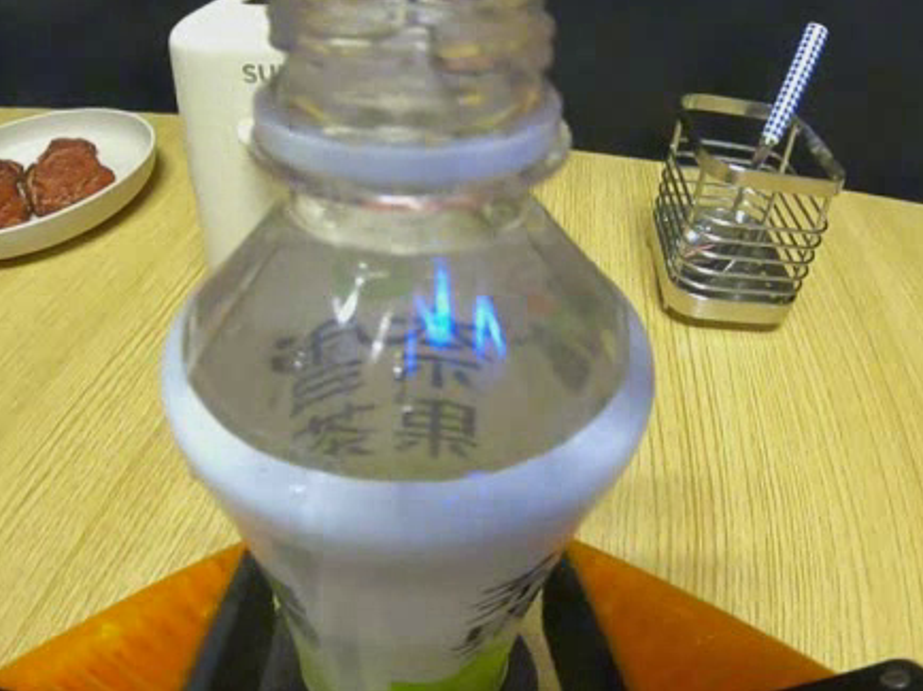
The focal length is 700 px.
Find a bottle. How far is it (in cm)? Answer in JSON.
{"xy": [405, 347], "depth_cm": 7.1}
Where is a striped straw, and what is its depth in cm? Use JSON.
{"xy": [811, 45], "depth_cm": 31.2}
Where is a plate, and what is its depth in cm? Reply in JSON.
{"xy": [122, 135], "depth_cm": 46.3}
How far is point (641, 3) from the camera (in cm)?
42.9
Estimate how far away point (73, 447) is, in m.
0.242
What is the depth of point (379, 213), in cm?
6.9
